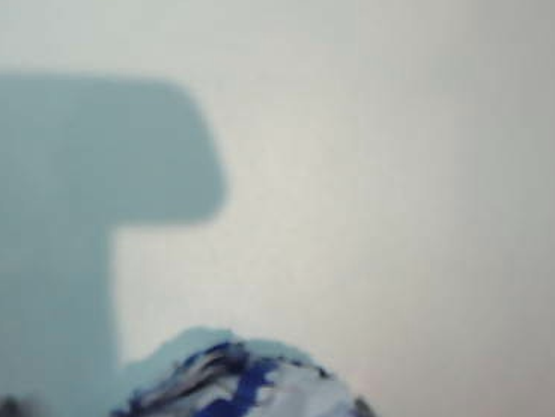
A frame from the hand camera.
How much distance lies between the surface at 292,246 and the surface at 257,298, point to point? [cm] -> 1.1 centimetres
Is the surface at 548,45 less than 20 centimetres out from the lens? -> Yes
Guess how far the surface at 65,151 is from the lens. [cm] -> 11.1 centimetres
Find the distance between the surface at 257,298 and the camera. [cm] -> 11.8 centimetres
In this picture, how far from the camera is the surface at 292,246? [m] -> 0.119 metres
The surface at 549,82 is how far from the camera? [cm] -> 12.7 centimetres
